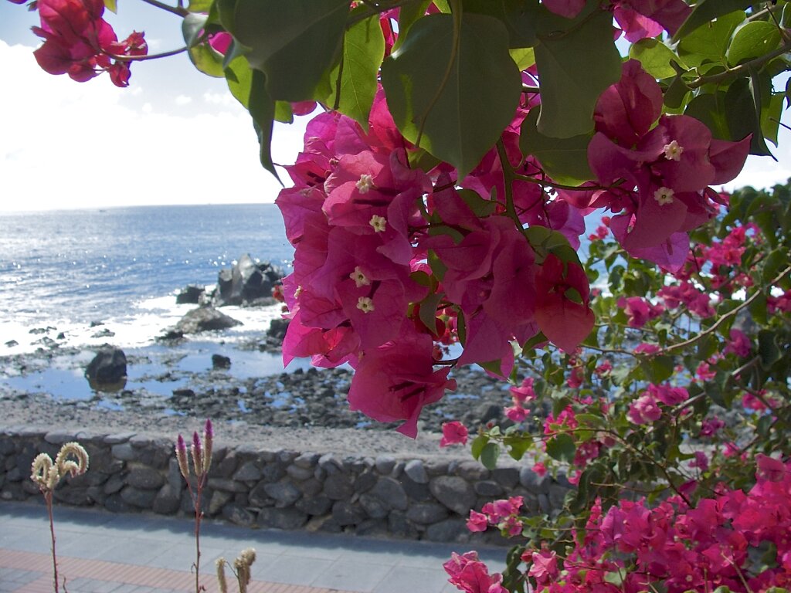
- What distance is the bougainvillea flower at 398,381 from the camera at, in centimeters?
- 51.1 cm
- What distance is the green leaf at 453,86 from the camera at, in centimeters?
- 44.7 cm
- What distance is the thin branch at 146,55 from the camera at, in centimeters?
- 52.9 cm
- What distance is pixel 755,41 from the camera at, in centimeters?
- 58.0 cm
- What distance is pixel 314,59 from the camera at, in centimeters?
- 41.9 cm
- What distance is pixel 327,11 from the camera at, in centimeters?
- 42.3 cm
